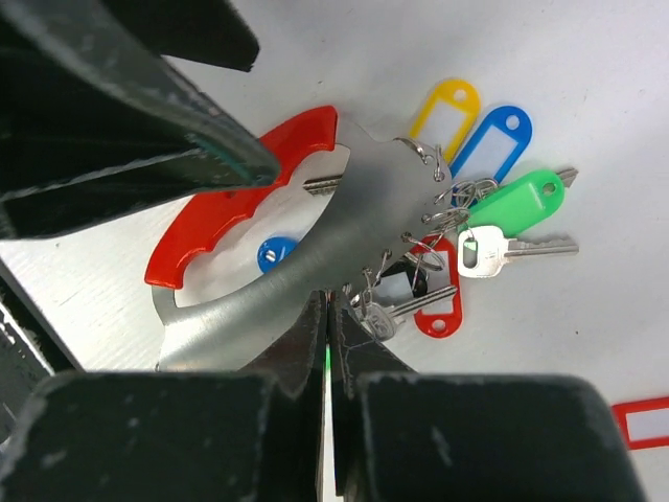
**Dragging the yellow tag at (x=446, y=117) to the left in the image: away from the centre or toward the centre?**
Toward the centre

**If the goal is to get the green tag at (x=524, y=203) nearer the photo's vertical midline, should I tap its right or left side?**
Right

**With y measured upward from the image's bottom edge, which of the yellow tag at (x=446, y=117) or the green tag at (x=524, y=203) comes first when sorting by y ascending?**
The green tag

